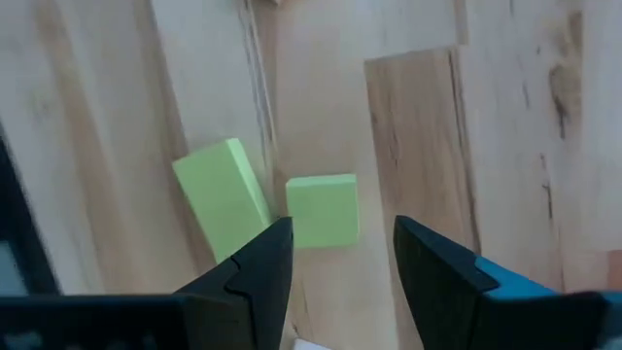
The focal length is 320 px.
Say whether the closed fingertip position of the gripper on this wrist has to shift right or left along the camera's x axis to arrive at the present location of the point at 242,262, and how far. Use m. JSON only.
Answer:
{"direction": "left", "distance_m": 0.028}

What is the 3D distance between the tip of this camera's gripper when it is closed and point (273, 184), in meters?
0.05

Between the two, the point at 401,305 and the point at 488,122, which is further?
the point at 401,305

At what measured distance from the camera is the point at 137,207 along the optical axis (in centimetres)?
16.0

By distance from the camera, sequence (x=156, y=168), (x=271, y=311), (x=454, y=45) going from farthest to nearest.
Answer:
(x=156, y=168) > (x=454, y=45) > (x=271, y=311)

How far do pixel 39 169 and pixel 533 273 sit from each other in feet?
0.82

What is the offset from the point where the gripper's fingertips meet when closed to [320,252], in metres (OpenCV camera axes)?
(-0.009, 0.019, 0.047)

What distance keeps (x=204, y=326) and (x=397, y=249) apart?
0.07 metres

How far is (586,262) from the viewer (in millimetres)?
146

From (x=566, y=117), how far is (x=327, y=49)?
0.348 ft

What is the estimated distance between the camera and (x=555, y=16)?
125 mm

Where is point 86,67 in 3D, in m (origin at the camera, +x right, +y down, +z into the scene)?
(-0.109, -0.051, 0.146)

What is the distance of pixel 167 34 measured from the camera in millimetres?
140

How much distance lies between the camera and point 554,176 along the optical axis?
0.14m

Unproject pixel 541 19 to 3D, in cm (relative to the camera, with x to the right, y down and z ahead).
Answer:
(9.0, -6.3, 12.6)

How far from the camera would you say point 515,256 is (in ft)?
0.49

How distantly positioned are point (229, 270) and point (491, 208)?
0.12m

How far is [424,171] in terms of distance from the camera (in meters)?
0.14

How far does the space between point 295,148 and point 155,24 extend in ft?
0.27

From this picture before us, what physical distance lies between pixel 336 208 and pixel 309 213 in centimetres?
1.3

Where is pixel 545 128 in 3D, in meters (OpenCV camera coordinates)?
(0.098, -0.020, 0.135)

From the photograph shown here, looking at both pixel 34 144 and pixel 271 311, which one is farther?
pixel 34 144

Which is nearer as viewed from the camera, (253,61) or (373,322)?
(253,61)

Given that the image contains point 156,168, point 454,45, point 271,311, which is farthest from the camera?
point 156,168

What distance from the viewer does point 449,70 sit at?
0.436ft

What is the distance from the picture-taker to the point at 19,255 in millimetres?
173

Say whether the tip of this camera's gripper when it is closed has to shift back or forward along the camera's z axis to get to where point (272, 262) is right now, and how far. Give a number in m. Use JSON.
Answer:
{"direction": "back", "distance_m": 0.034}
